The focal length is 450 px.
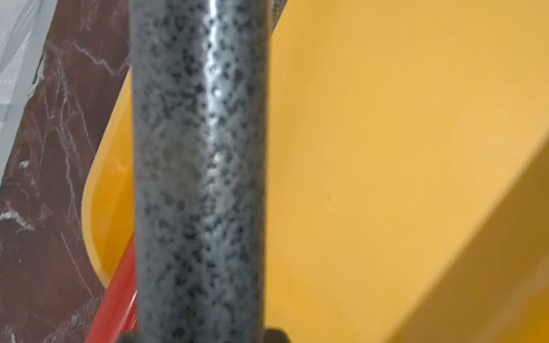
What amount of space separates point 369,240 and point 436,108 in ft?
0.269

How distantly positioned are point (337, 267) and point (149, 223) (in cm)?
24.5

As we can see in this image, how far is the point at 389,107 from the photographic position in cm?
27.0

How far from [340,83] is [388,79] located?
0.027m

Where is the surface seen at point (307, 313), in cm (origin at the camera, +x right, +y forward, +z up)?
(1.8, 31.2, -8.2)

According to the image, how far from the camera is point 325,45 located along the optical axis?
275 millimetres

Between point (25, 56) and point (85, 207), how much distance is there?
200mm

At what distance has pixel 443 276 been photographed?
10.99 inches

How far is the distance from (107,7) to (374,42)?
0.208 metres

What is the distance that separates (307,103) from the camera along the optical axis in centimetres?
28.5

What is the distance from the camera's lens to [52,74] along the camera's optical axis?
0.365 meters

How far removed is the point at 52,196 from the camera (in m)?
0.388

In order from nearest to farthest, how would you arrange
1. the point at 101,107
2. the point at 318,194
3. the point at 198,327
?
the point at 198,327 → the point at 318,194 → the point at 101,107

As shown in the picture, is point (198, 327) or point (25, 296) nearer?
point (198, 327)

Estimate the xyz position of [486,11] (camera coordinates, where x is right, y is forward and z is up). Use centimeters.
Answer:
(10.7, 24.5, 7.9)

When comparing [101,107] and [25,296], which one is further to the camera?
[25,296]

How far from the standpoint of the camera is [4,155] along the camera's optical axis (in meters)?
0.415

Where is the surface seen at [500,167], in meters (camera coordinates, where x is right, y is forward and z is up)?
(0.114, 0.258, 0.005)

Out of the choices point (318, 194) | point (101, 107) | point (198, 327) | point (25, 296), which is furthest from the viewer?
point (25, 296)

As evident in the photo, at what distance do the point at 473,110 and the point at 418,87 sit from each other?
0.095 ft

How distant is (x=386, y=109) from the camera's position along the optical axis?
0.271 meters

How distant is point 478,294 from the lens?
27.4 cm
